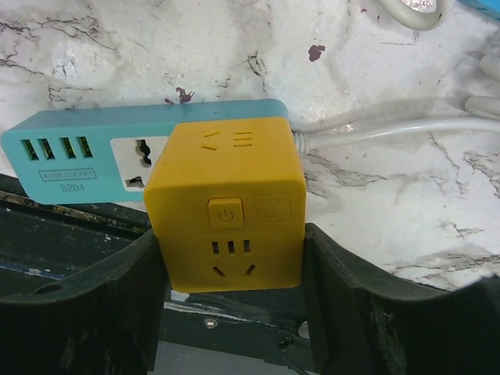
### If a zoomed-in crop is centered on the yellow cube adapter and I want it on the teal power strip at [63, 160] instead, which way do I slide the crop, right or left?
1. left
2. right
1.

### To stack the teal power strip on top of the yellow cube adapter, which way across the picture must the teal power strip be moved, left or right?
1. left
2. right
2.

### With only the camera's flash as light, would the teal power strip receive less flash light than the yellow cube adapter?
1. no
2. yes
2.

